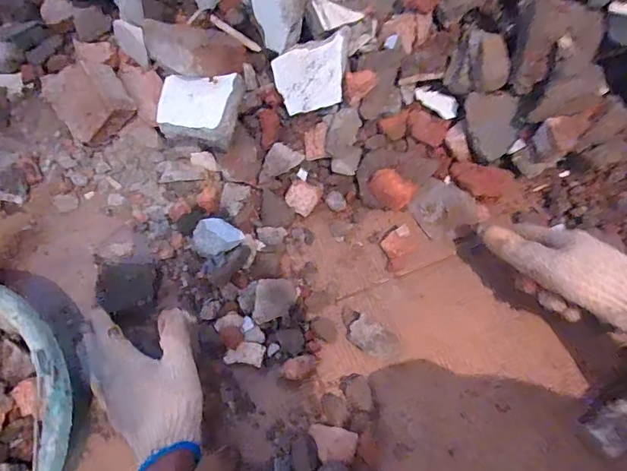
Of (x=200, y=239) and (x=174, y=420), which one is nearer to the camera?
(x=174, y=420)

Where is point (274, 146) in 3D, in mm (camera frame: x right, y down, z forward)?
(-53, -120, 586)

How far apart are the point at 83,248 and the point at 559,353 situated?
2.026 feet

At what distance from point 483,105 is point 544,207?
0.163 meters

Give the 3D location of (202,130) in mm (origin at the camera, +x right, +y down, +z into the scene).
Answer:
(-136, -128, 532)

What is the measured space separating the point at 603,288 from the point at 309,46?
41.9 centimetres

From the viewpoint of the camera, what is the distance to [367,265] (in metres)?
0.577

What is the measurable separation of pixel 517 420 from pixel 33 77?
0.799 meters

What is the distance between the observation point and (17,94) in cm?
63.8

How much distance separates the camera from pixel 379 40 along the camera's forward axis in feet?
1.845

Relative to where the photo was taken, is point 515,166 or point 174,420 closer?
point 174,420

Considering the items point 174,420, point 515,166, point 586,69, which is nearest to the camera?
point 174,420

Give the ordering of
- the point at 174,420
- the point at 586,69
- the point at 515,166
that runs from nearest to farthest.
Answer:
the point at 174,420 → the point at 586,69 → the point at 515,166

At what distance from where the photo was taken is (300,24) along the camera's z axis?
0.562 metres

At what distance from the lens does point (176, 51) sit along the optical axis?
516mm

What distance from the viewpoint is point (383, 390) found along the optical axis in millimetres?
506

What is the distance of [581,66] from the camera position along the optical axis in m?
0.520

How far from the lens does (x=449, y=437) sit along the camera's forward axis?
1.620ft

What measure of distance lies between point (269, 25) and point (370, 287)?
34.6 centimetres

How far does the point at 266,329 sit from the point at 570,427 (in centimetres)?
36.9

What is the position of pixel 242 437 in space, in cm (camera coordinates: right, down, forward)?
(-8.0, 22.8, 49.3)

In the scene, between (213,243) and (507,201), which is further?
(507,201)

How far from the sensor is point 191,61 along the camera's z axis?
1.668 feet
